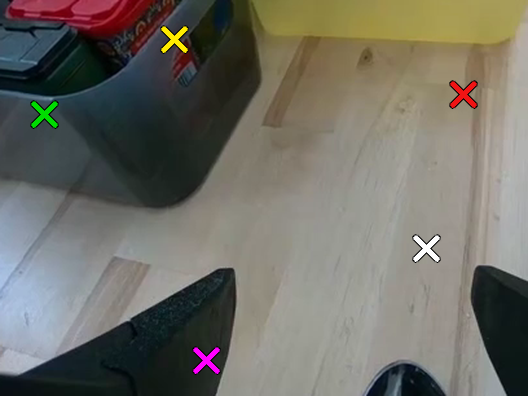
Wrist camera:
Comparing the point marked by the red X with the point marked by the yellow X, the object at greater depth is the point marked by the red X.
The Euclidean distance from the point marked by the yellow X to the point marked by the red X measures 153 mm.
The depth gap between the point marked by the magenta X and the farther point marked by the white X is 88 mm.
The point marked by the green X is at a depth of 180 mm.
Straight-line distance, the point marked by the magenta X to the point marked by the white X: 121 mm.
